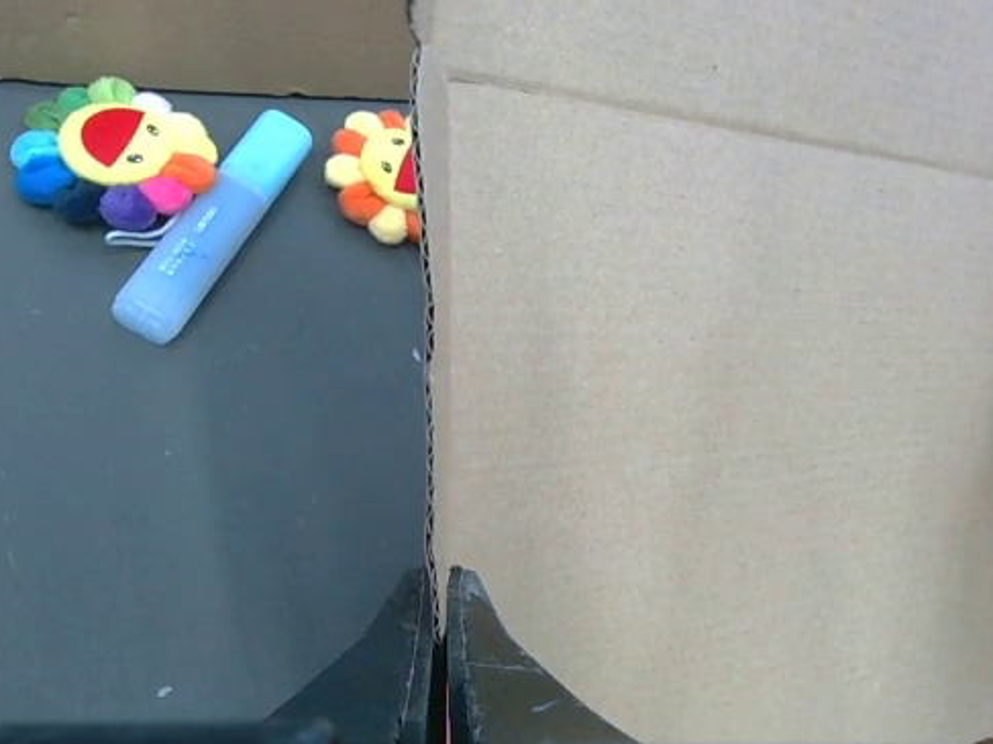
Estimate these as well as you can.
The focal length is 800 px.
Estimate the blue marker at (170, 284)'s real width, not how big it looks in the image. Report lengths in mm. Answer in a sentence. The width across the blue marker at (170, 284) works out to 22 millimeters.
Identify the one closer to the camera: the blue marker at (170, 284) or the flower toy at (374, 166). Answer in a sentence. Of the two, the blue marker at (170, 284) and the flower toy at (374, 166), the one nearest the camera is the blue marker.
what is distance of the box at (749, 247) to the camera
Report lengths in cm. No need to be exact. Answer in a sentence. In this image, the depth of the box at (749, 247) is roughly 20 centimeters.
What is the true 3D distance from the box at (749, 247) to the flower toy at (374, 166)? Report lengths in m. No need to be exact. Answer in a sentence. A straight line from the box at (749, 247) to the flower toy at (374, 166) would be 0.18 meters long.
